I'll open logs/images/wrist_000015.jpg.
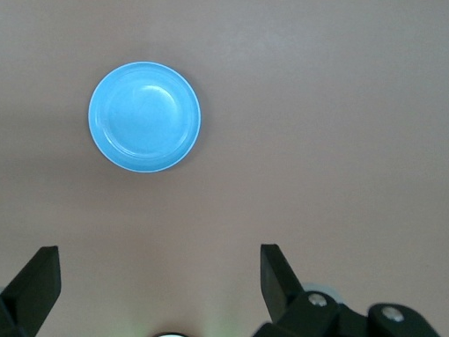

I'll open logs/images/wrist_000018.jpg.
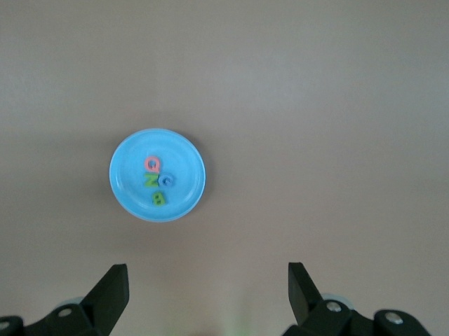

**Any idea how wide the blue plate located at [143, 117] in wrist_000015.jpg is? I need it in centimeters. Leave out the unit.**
20.0

